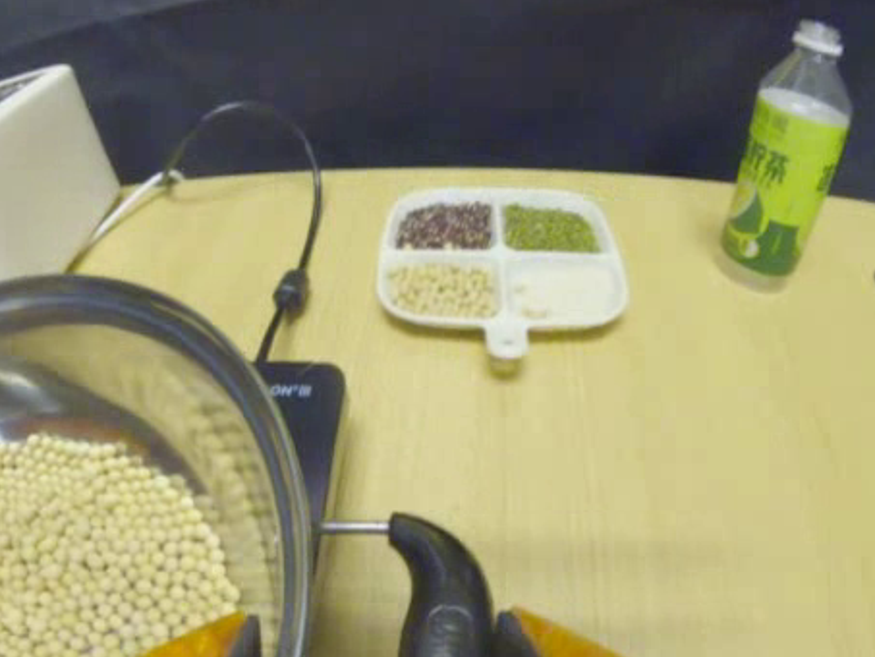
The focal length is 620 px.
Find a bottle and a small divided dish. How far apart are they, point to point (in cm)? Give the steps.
Bottle: at (800, 103), depth ≈ 26.8 cm
Small divided dish: at (551, 290), depth ≈ 37.1 cm
Difference across the image ≈ 19.0 cm
Depth difference = 37.1 - 26.8 = 10.3 cm
Total distance = √(difference across the image² + depth difference²) = √(19.0² + 10.3²) = 21.6 cm
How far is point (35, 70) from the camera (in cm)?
51.8
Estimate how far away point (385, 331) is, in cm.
38.0
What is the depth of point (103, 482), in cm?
23.4
